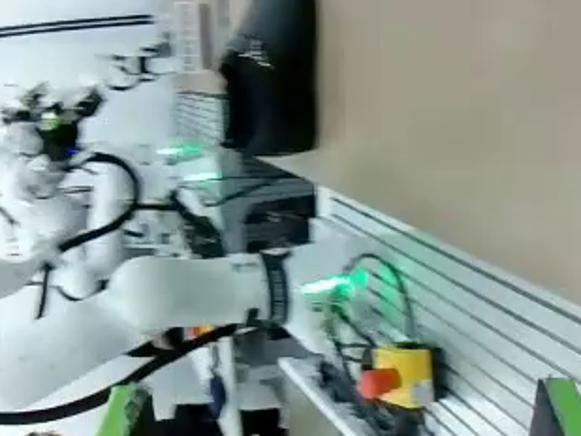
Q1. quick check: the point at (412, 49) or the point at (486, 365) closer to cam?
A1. the point at (412, 49)

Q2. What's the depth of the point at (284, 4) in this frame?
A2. roughly 0.769 meters

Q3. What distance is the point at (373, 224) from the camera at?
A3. roughly 1.022 meters

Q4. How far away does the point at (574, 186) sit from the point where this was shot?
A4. roughly 0.391 meters

